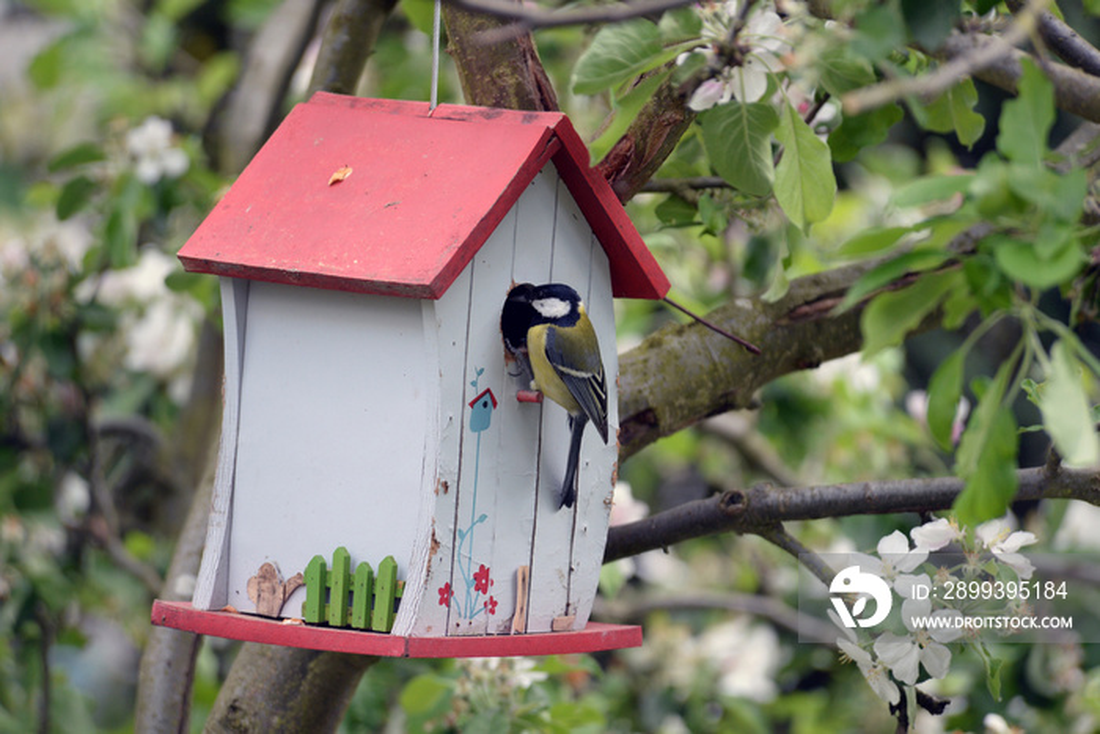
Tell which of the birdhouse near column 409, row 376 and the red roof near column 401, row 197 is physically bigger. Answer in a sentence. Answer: Physically, out of the birdhouse near column 409, row 376 and the red roof near column 401, row 197, the larger is the birdhouse.
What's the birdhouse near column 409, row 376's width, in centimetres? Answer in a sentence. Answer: Side to side, the width of the birdhouse near column 409, row 376 is about 19.6 centimeters.
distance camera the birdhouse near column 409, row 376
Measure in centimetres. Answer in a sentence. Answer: The birdhouse near column 409, row 376 lies at roughly 84.9 centimeters from the camera.
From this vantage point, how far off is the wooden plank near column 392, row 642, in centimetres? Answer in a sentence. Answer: Judging by eye, the wooden plank near column 392, row 642 is 80.8 centimeters from the camera.
